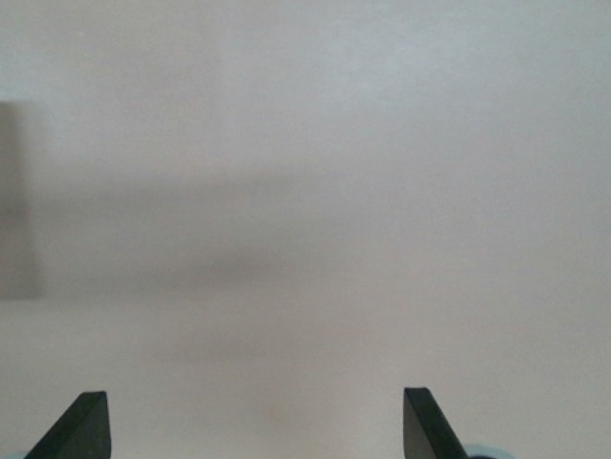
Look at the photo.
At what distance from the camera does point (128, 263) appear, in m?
0.635

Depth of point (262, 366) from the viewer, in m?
0.665

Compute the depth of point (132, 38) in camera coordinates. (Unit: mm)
570

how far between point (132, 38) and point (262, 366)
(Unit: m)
0.440

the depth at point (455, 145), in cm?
59.1

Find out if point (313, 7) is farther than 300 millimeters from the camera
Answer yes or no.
Yes.

